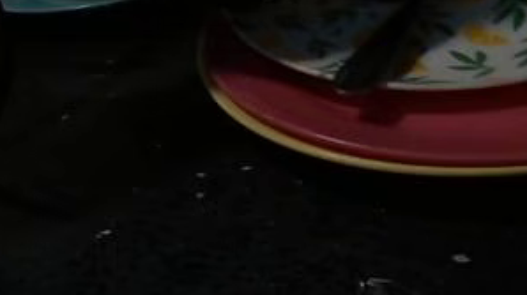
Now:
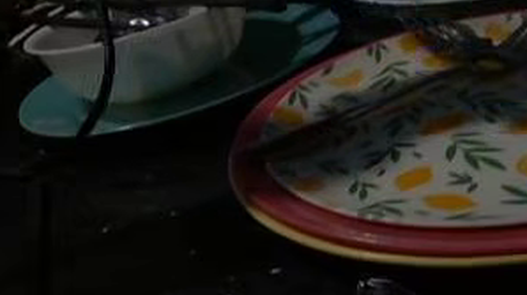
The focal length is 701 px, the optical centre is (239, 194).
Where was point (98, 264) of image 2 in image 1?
[58, 153]
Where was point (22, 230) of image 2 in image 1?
out of view
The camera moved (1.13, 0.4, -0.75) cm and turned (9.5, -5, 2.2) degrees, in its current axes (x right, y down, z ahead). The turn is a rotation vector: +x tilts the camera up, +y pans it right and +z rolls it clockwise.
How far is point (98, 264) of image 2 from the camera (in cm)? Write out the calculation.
Same point in image 1: (58, 153)
Lens distortion: small
With the camera's turn undone = (58, 153) rotated by (-9.5, 5, -2.2) degrees = (122, 275)
Shift in x = 122 - 98 = 24 px
Pixels from centre = 122 - 239 = -117 px
Depth = (focal length * move right - pixels from centre * move ahead) / shift = (701 * 1.13 - (-117) * (-0.75)) / 24 = (792.13 - 87.75) / 24 = 704.38 / 24 = 29.3 cm
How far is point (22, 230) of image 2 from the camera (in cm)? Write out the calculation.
Same point in image 1: out of view, so can't triangulate
Estimated depth ~ 33.4 cm
